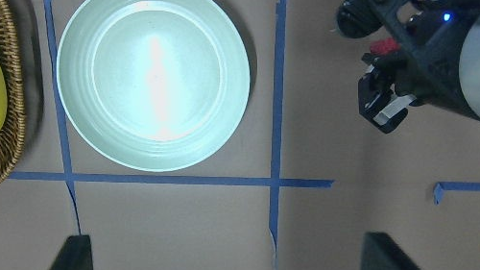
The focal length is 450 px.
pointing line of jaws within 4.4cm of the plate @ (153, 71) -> No
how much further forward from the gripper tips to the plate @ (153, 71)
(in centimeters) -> 32.3cm
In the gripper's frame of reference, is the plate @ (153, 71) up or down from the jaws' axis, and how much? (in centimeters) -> 3.9cm up
